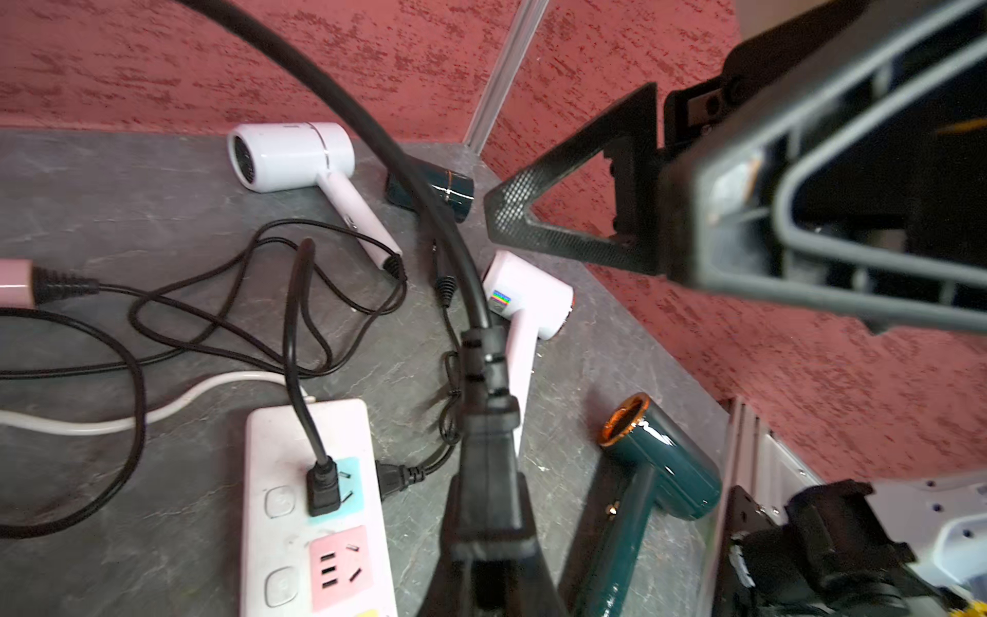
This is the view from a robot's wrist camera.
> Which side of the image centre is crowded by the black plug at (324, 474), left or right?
Left.
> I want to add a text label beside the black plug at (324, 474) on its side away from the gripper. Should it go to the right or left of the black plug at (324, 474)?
Left.
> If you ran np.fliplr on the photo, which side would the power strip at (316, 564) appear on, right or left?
Right.
